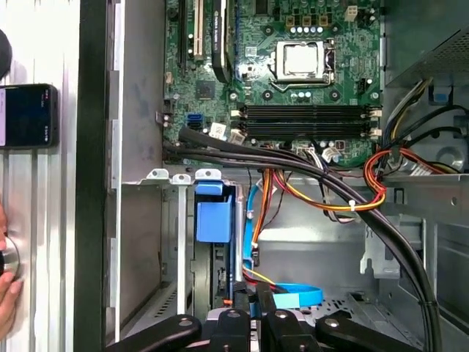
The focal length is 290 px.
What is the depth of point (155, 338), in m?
0.095
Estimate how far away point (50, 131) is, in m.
0.351
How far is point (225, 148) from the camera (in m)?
0.260
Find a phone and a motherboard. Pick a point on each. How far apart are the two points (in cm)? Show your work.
Phone: pixel (28, 105), depth ≈ 35.3 cm
Motherboard: pixel (281, 73), depth ≈ 32.2 cm
Difference across the image ≈ 30.7 cm
Depth difference = 35.3 - 32.2 = 3.1 cm
Total distance = √(difference across the image² + depth difference²) = √(30.7² + 3.1²) = 30.9 cm
